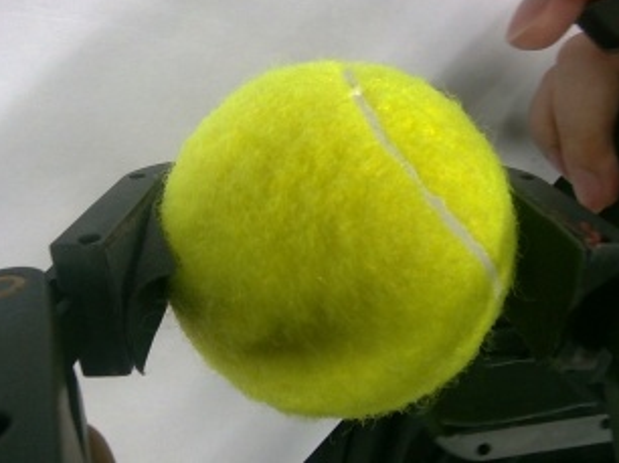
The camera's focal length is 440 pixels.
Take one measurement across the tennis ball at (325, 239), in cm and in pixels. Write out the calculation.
Physical size ≈ 5.2 cm
Endpoints: (168, 239), (514, 239)
Apparent size = 514 − 168 = 346 px
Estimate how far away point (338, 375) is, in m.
0.061
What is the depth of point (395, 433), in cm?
26.8
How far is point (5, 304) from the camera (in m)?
0.060
